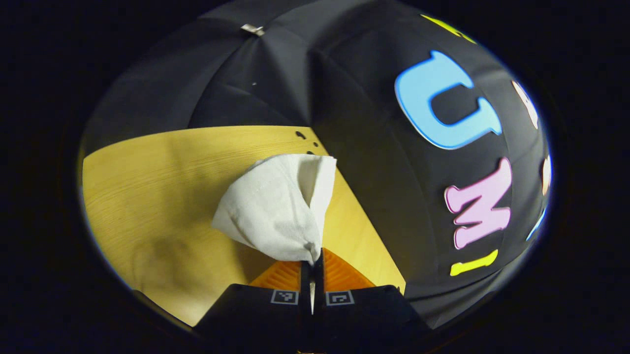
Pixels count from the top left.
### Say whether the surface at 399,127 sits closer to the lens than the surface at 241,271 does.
no

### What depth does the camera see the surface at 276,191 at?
It's 136mm away.

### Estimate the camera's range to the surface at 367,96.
It's roughly 423mm from the lens.

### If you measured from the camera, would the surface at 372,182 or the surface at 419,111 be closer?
Going with the surface at 419,111.

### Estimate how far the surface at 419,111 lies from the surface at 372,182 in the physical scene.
Straight line: 327mm.

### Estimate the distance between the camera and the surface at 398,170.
Approximately 466mm.

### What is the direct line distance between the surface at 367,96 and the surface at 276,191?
Roughly 475mm in a straight line.

